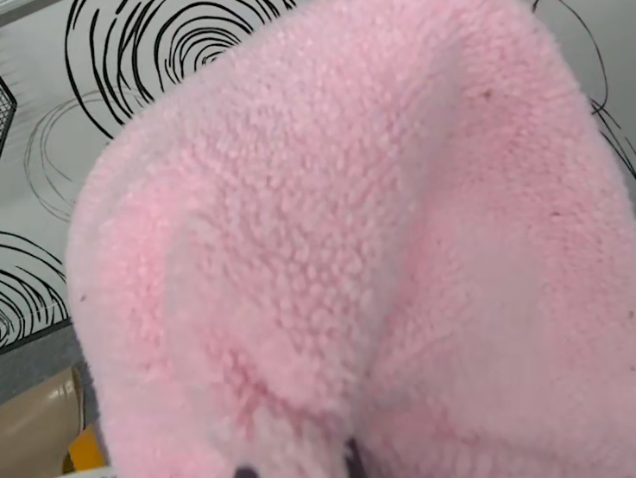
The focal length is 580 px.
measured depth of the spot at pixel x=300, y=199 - 88 millimetres
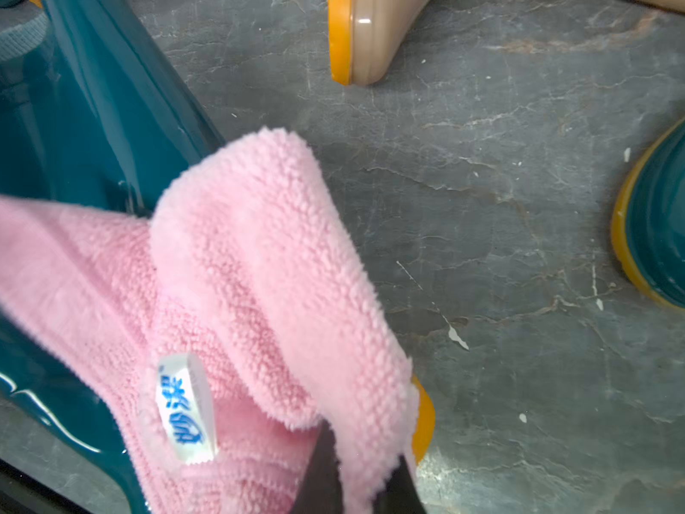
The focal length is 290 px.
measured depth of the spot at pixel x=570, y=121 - 180 millimetres
